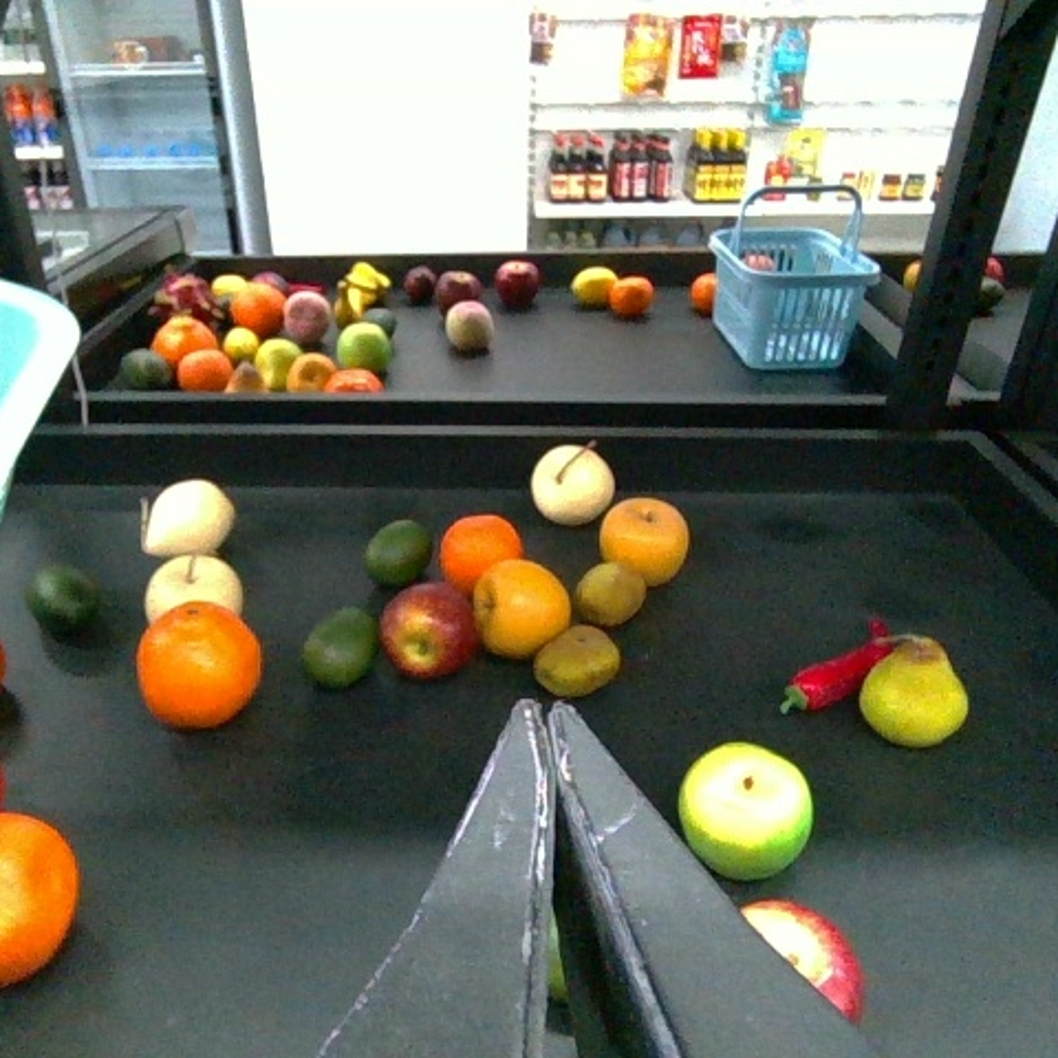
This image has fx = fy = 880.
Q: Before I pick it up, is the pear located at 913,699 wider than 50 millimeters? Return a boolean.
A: True
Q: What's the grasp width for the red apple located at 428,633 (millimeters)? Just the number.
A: 76
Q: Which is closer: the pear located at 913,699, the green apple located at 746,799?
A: green apple
